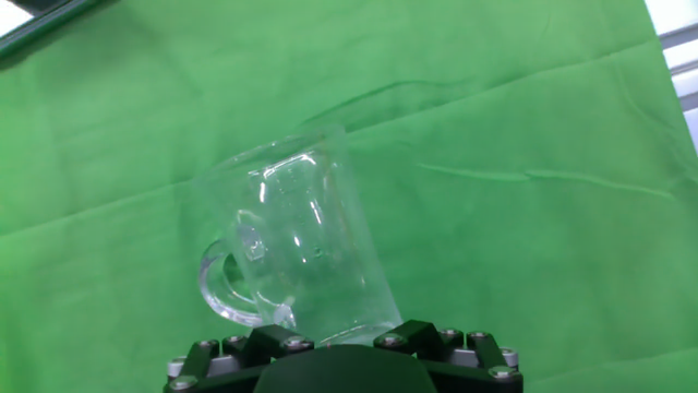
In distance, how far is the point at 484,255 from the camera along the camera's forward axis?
0.290 meters

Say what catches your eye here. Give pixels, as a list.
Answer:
- clear glass cup (300, 246)

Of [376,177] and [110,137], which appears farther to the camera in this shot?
[110,137]

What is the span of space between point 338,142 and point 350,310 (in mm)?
104

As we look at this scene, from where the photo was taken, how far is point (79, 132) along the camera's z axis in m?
0.334

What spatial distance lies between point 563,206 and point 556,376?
3.77 inches

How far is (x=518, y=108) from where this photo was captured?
28.9 cm

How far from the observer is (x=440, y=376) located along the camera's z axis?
0.122 meters

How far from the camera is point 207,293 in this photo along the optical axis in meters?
0.314

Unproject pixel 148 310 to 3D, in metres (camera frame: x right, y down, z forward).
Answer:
(-0.133, 0.077, 0.323)

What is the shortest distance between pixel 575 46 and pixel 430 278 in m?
0.158

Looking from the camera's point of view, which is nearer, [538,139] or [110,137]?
[538,139]

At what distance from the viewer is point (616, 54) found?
0.918 feet

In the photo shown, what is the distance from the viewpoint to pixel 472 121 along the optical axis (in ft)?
0.961

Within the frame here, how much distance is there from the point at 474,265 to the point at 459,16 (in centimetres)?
14.8

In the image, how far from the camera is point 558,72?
28.5cm

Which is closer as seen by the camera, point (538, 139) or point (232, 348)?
point (232, 348)

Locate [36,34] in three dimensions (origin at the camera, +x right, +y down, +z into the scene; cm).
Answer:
(-21.7, -10.8, 34.0)
